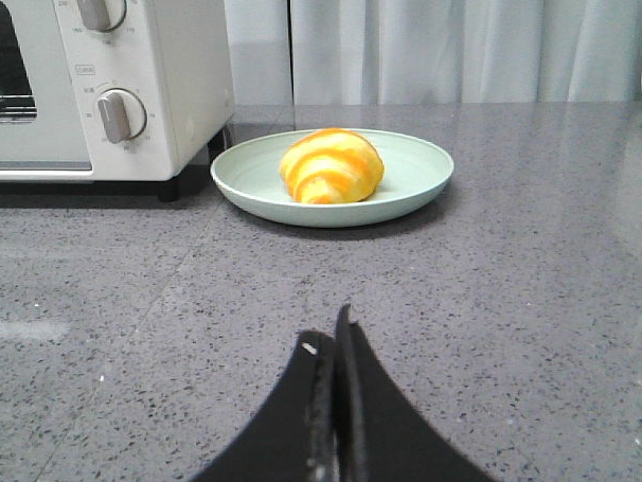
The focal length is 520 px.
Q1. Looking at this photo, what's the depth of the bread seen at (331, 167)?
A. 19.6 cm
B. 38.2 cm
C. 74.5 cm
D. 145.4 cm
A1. B

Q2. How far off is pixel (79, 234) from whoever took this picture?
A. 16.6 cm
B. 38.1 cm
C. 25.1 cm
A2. B

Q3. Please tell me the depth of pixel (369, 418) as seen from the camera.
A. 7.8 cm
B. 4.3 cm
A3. A

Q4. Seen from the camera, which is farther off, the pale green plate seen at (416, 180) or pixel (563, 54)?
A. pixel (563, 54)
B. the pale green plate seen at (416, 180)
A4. A

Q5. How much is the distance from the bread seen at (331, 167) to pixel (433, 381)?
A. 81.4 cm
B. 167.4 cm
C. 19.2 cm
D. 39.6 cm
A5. C

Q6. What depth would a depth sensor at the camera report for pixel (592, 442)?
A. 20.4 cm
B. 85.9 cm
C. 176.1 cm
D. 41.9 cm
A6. A

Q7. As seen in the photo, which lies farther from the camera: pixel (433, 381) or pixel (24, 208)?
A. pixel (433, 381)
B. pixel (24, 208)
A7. B

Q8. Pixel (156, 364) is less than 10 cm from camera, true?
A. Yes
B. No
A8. B

